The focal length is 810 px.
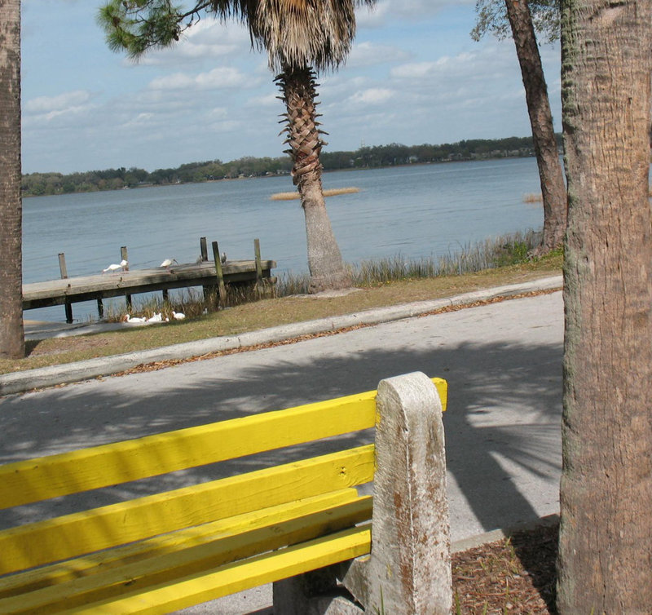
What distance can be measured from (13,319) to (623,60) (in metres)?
9.04

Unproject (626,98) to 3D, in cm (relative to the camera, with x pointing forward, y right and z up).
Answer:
(278, 103, 72)

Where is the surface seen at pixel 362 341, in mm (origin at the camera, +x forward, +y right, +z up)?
(9828, 439, -410)

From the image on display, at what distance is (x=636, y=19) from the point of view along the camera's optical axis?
9.14 feet

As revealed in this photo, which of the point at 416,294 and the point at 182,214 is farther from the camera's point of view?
the point at 182,214

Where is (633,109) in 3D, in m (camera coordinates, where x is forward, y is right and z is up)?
(2.79, 1.06, 0.68)

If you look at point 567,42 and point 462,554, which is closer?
point 567,42

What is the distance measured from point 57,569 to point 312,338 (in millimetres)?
7658

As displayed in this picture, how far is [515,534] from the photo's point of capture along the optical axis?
3.81 m

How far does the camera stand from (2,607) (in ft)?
7.74

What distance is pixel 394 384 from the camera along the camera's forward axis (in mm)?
2576

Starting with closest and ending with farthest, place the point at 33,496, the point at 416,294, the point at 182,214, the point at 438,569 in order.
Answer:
1. the point at 33,496
2. the point at 438,569
3. the point at 416,294
4. the point at 182,214

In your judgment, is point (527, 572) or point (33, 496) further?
point (527, 572)

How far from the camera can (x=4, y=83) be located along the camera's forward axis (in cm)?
998

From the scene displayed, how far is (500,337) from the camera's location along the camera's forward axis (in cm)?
935

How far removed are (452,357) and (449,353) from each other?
0.19 metres

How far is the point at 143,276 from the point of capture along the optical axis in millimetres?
18344

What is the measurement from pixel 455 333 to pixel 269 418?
7.59m

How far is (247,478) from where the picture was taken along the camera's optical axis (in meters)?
2.56

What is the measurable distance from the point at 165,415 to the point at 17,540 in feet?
16.2

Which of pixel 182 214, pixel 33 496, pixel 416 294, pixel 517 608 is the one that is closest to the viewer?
pixel 33 496

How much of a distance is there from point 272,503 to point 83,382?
673cm

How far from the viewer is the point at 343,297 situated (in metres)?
13.2
